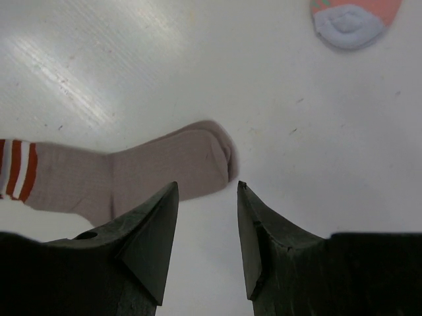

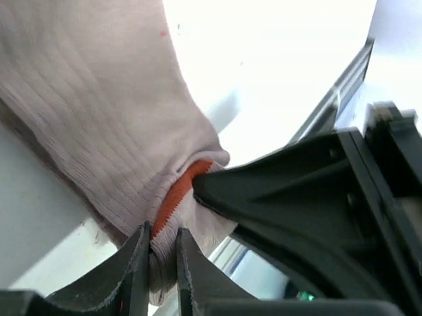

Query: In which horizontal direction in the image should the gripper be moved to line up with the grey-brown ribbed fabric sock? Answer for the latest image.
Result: Left.
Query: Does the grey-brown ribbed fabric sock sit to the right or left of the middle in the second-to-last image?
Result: Left.
